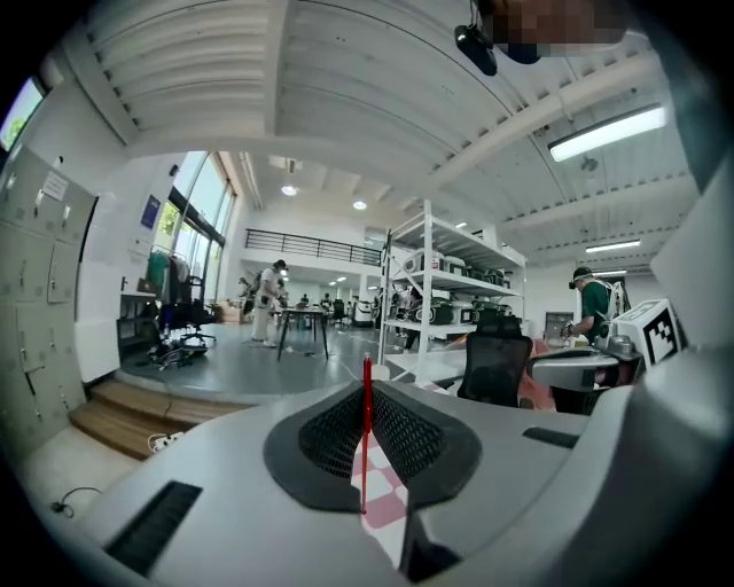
pixel [468, 208] distance from lens (meters)	2.22
straight-line distance pixel [478, 344] to pixel [392, 158] (meters)	2.15
pixel [478, 344] distance from lens (meters)	1.23
distance pixel [310, 151] to pixel [455, 315] (meters)	2.23
